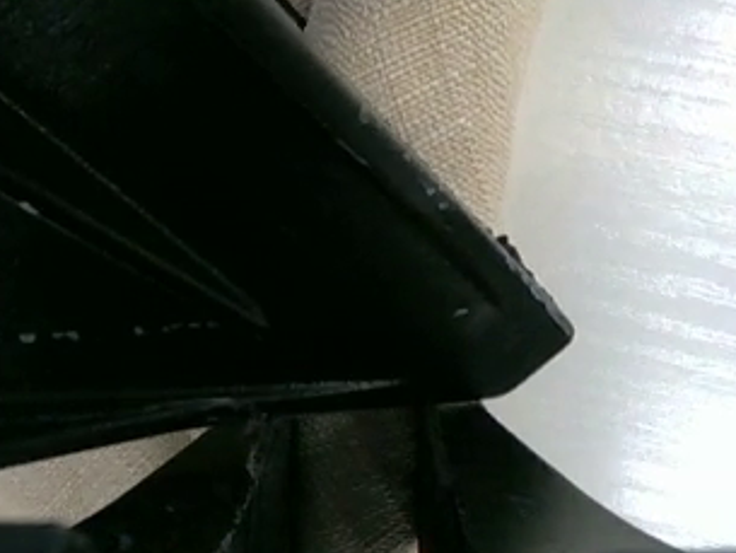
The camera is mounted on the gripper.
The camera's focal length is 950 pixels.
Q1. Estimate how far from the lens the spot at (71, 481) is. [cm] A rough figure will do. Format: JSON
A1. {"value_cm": 16}

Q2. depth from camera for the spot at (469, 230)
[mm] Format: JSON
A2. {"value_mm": 94}

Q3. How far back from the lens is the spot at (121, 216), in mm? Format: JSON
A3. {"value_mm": 84}

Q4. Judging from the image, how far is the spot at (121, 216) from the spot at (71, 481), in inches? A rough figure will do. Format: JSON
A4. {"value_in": 4}

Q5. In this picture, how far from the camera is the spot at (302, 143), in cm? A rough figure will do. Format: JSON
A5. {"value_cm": 8}

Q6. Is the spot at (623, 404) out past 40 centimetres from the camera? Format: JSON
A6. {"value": false}

